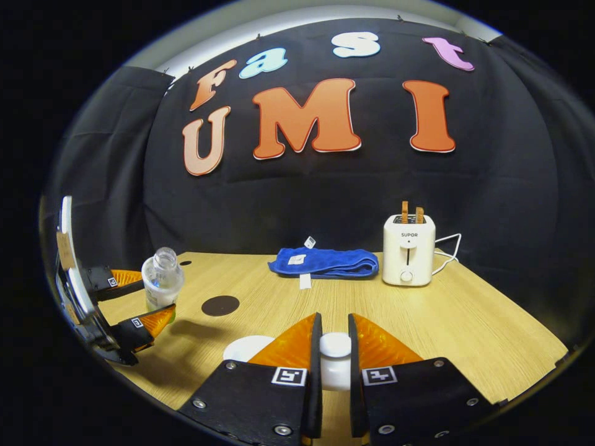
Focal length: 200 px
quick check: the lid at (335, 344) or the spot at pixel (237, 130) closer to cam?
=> The lid at (335, 344).
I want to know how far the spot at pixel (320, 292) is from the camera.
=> About 44.5 centimeters.
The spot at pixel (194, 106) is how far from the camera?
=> About 68.3 centimeters.
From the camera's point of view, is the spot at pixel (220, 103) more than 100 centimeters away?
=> No.
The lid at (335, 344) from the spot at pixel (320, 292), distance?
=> About 35.8 centimeters.
